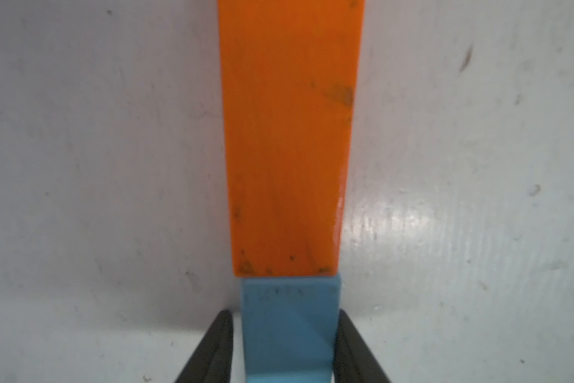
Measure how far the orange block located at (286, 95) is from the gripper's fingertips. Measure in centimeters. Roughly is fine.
I estimate 7 centimeters.

